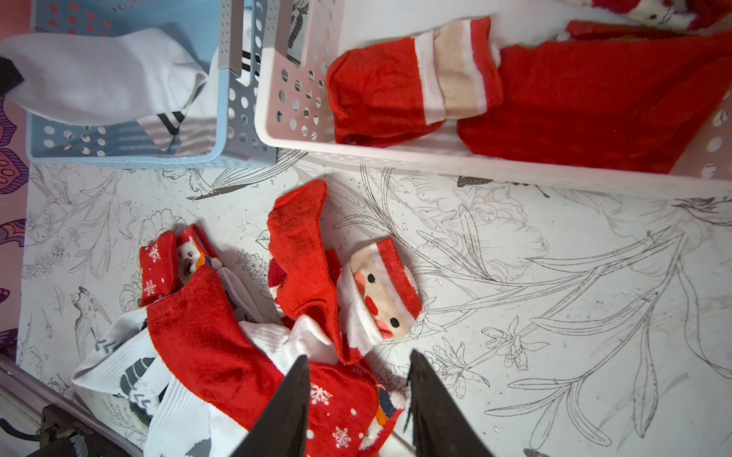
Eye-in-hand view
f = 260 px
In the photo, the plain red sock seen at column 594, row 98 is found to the right of the gripper.
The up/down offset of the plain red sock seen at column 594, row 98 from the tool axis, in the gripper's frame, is 8.1 cm up.
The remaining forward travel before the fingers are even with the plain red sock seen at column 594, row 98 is 12.3 cm.
